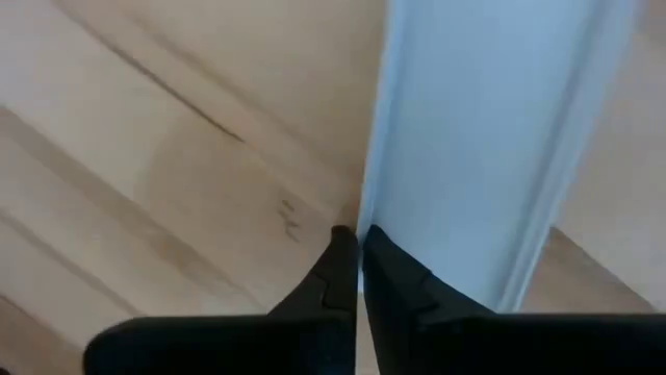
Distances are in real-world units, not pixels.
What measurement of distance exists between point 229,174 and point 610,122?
0.111m

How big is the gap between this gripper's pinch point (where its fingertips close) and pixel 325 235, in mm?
13

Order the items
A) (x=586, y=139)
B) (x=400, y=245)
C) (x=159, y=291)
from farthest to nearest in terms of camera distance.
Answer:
(x=159, y=291) > (x=400, y=245) > (x=586, y=139)

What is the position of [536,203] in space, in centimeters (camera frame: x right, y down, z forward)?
(6.1, 0.5, 9.8)

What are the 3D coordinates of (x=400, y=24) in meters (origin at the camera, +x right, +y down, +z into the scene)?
(0.019, -0.044, 0.089)

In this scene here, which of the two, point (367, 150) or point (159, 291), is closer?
point (367, 150)

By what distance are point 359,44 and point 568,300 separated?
0.101m

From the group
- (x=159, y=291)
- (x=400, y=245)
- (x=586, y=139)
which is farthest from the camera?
(x=159, y=291)

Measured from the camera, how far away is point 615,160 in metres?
0.089

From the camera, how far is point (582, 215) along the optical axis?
9.5 centimetres

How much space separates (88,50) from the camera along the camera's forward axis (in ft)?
0.359

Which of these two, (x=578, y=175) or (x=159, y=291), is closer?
(x=578, y=175)

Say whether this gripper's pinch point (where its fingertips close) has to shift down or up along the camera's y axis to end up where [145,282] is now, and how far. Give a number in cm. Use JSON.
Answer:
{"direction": "down", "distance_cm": 2.1}

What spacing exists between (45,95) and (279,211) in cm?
9.4

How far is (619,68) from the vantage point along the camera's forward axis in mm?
82

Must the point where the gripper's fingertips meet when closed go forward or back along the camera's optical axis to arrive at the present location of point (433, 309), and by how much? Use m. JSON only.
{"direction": "back", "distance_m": 0.050}

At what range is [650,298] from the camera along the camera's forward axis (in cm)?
9.9

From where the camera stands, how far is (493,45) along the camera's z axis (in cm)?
8.6

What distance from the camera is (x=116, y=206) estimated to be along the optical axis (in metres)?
0.128

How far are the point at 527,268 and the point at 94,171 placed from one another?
154mm

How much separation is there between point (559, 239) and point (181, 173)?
0.123 m

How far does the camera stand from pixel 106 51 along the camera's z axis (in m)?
0.108

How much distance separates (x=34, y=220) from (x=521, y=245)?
186 millimetres

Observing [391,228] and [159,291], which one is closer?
[391,228]

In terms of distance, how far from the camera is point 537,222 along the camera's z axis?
9.9 centimetres

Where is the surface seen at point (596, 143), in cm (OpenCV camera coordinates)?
(7.1, -1.2, 8.9)

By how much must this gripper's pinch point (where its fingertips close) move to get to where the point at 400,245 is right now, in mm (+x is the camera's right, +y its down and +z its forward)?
(12, 0, 0)
